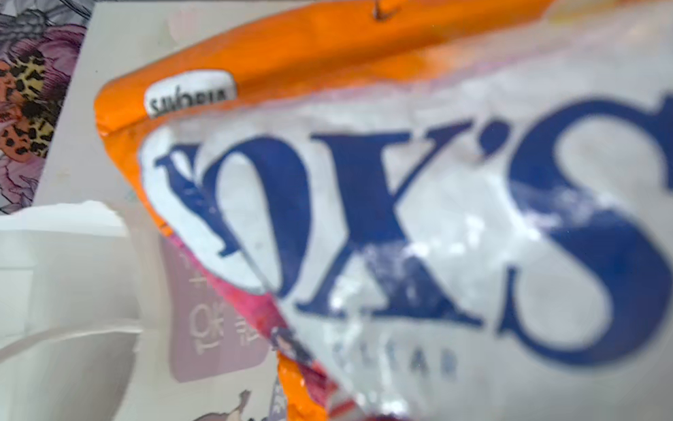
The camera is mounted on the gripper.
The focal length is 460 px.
Distance of the spot at <316, 75> from the lens in mm? -> It's about 72 mm away.
How far do you reckon the spot at <115, 7> is from the spot at <261, 135> in mm? -> It comes to 764 mm.
Can you tell how far the spot at <261, 135> is from the camera in mm? -> Somewhere near 70 mm.
Which has more distance from the camera: the spot at <140, 387> or the spot at <399, 376>? -> Probably the spot at <140, 387>.
